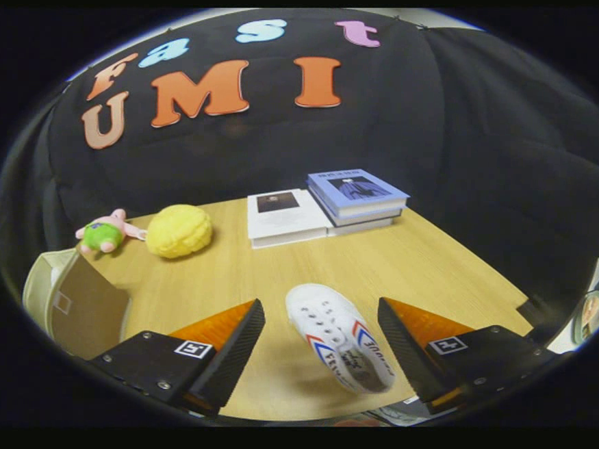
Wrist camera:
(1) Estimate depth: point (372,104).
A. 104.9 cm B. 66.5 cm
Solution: B
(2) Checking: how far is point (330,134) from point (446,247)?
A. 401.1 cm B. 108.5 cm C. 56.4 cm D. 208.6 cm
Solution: C
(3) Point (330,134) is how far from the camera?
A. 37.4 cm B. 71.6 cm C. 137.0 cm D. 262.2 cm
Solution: B
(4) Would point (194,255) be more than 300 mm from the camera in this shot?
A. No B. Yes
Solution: B
